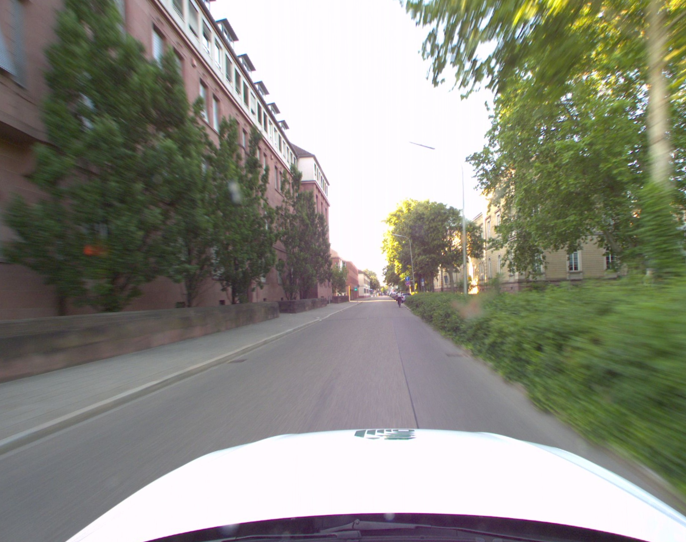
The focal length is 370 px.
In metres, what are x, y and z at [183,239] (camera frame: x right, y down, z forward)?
(-4.79, -0.91, 11.92)

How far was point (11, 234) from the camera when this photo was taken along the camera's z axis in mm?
10864

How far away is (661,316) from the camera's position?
386 cm

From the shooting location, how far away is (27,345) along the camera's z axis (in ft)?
25.3

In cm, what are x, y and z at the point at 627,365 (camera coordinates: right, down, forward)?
(293, 96, 343)

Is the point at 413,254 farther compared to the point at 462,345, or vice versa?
the point at 413,254

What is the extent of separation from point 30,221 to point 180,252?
11.5 ft

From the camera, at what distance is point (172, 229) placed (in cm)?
1141

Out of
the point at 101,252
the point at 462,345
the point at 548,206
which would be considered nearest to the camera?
the point at 462,345

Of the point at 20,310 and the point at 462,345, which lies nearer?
the point at 462,345

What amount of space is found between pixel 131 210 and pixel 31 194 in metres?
3.09

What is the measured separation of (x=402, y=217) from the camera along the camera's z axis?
202 feet

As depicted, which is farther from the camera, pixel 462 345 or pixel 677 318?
pixel 462 345

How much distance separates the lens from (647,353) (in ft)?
11.7

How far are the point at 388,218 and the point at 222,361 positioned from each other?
60.4 meters

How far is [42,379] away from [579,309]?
32.5 ft

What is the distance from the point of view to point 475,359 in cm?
803

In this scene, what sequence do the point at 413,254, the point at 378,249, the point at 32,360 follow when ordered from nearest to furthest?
the point at 32,360, the point at 413,254, the point at 378,249

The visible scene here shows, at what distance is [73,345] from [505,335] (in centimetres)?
933

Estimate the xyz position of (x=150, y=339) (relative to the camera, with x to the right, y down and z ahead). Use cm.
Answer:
(-556, 201, 1138)

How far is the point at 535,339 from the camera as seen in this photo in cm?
548

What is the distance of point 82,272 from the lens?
33.8 ft

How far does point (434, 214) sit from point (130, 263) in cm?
2247
